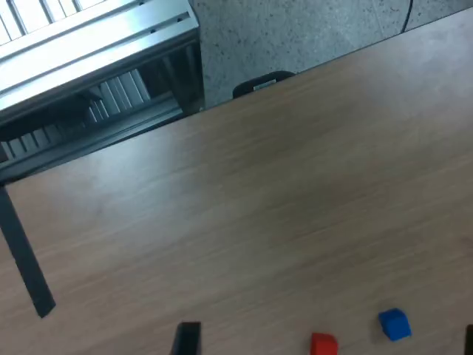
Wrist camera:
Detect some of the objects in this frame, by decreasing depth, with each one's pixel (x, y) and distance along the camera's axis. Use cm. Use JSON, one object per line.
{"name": "blue cube", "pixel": [394, 322], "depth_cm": 52.9}
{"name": "black tape strip", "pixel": [20, 248], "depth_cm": 52.5}
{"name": "metal frame structure", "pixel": [79, 78], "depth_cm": 47.1}

